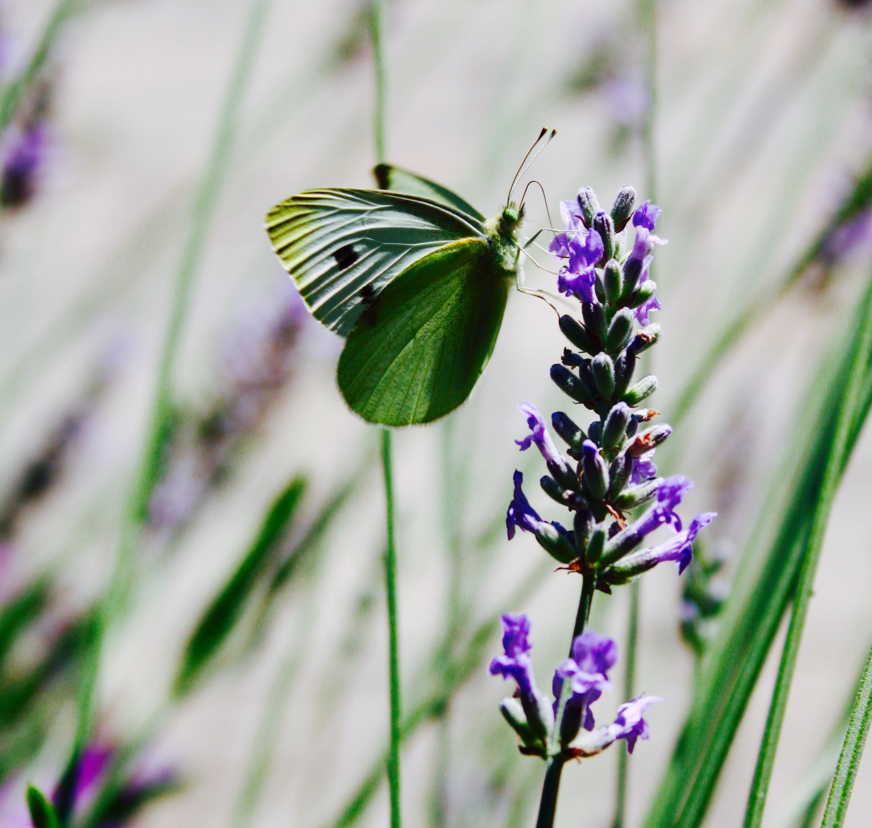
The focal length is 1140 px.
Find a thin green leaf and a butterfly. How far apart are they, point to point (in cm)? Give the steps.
Thin green leaf: at (239, 587), depth ≈ 13.8 cm
Butterfly: at (402, 286), depth ≈ 15.1 cm
Offset across the image ≈ 4.3 cm
Depth offset = 15.1 - 13.8 = 1.3 cm
Distance = √(offset across the image² + depth offset²) = √(4.3² + 1.3²) = 4.5 cm
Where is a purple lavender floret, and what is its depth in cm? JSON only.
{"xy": [576, 255], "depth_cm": 11.1}
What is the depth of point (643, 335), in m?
0.112
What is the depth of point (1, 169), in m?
0.186
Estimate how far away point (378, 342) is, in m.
0.153
